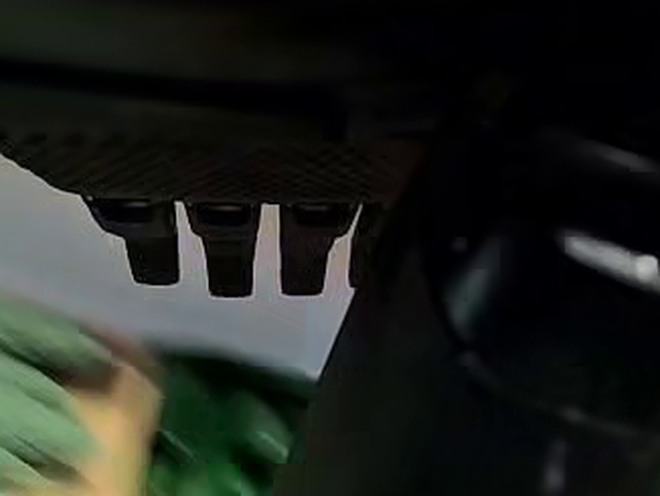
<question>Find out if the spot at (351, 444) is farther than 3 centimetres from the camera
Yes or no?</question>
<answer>yes</answer>
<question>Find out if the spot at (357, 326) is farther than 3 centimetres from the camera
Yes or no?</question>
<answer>yes</answer>
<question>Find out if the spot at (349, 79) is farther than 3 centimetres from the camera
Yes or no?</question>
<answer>yes</answer>
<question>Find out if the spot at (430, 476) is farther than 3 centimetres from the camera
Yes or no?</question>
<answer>yes</answer>
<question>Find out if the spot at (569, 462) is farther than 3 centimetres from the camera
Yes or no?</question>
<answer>yes</answer>
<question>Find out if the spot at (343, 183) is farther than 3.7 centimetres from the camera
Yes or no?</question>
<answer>yes</answer>
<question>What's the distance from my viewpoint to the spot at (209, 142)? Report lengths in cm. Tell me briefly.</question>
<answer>Close to 6.6 centimetres.</answer>
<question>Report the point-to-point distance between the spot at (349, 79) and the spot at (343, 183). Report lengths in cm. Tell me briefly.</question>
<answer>roughly 2.3 centimetres</answer>
